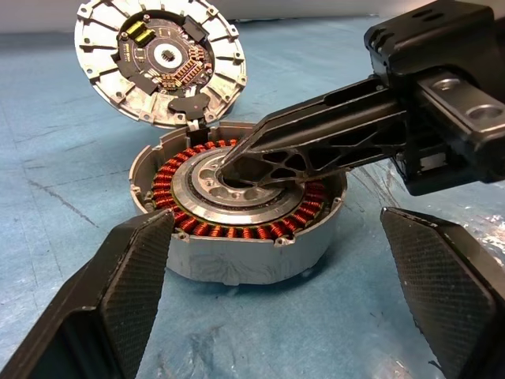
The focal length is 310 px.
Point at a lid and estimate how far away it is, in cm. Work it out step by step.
Position in the image: (163, 59)
Endpoints: (80, 64), (245, 64)
Span in pixels = 245 - 80 = 165 px
Actual span: about 9.0 cm
Distance = focal length * actual span / span in pixels = 310 * 9.0 / 165 = 16.9 cm
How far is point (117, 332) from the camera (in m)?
0.064
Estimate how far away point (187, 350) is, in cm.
10.7
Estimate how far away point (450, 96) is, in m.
0.086
